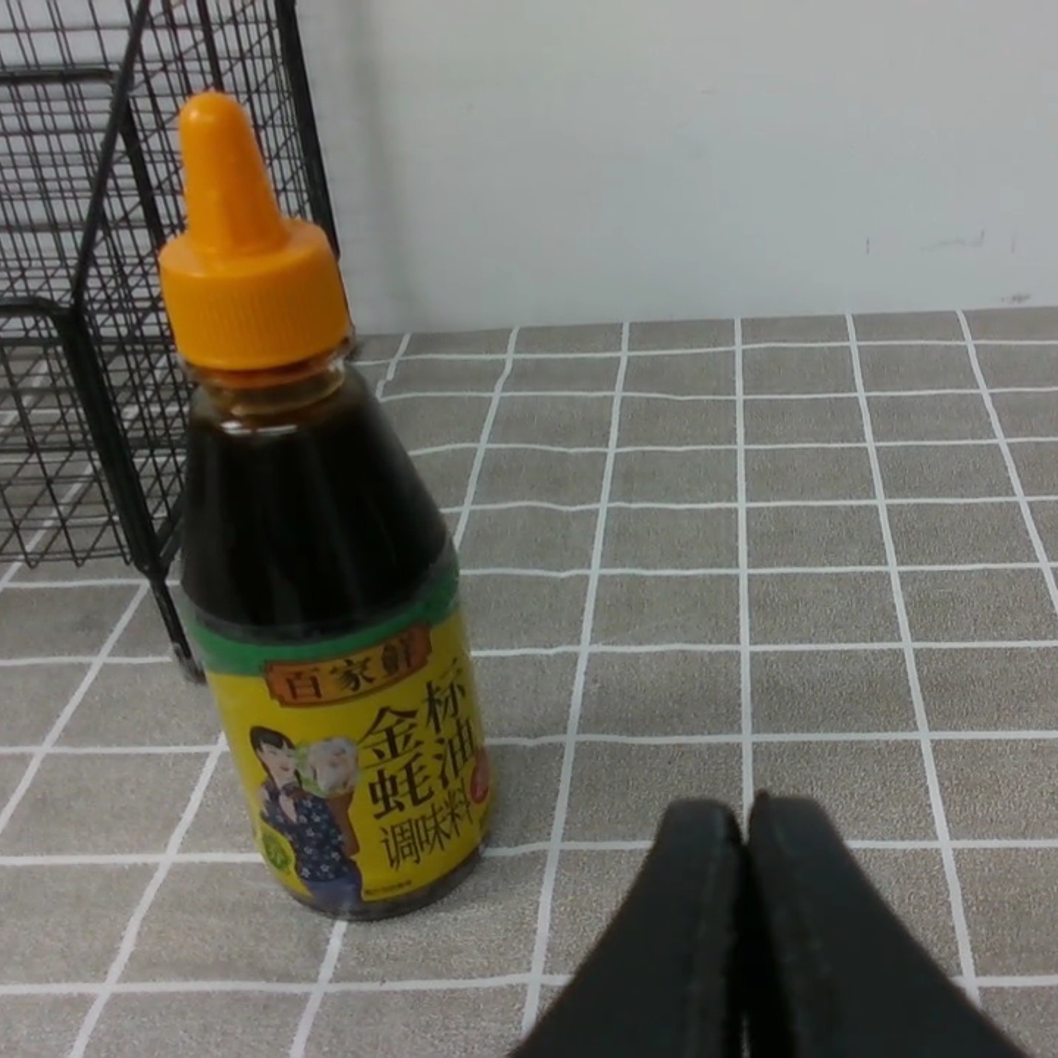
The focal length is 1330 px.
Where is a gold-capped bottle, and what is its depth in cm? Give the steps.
Position in the image: (315, 534)
Edges: (182, 526), (419, 480)
Size in pixels = sqrt((419 - 182)^2 + (526 - 480)^2) = 241 px
True size ≈ 4.8 cm
Depth = focal length * true size / size in pixels = 1330 * 4.8 / 241 = 26.5 cm
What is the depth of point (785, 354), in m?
0.569
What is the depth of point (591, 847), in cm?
33.7
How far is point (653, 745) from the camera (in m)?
0.369
